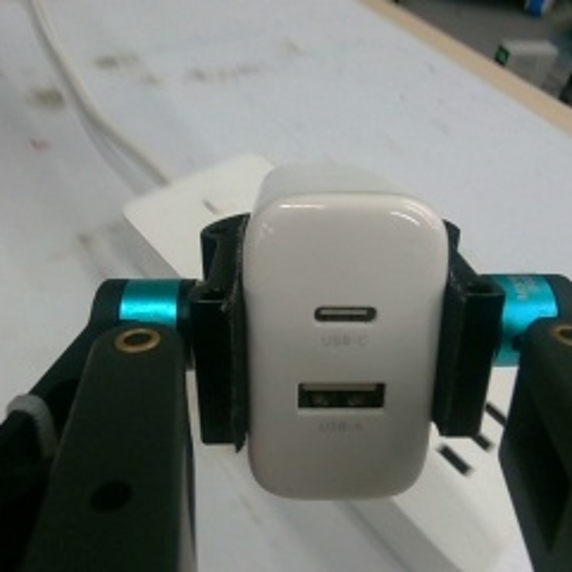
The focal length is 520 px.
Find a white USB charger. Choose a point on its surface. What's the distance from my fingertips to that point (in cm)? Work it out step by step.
Where the fingertips would meet: at (323, 315), depth ≈ 11.2 cm
White USB charger: at (342, 346), depth ≈ 8.7 cm
Ahead = object depth - fingertip depth = 8.7 - 11.2 = -2.5 cm
Right of the fingertips ≈ 0.1 cm
Down from the fingertips ≈ 0.4 cm
Total distance = √(ahead² + right² + down²) = √((-2.5)² + 0.1² + 0.4²) = 2.5 cm
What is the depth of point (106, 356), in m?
0.070
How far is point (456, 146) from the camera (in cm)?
37.3
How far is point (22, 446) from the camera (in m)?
0.065
